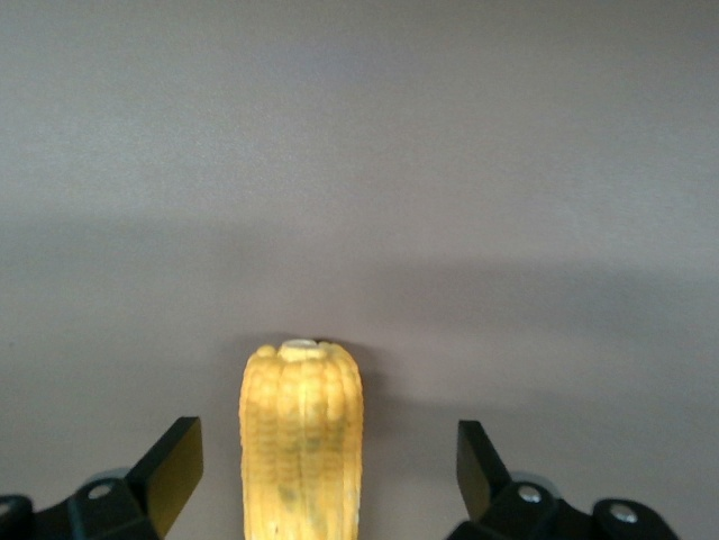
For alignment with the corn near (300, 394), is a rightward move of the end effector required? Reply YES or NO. NO
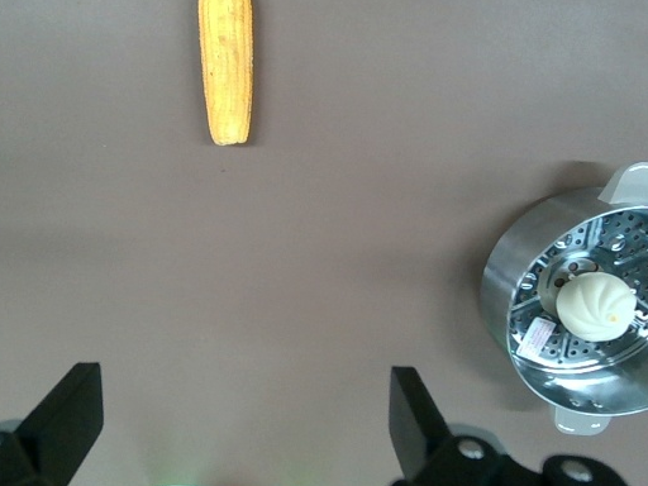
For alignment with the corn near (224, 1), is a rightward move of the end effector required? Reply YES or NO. NO
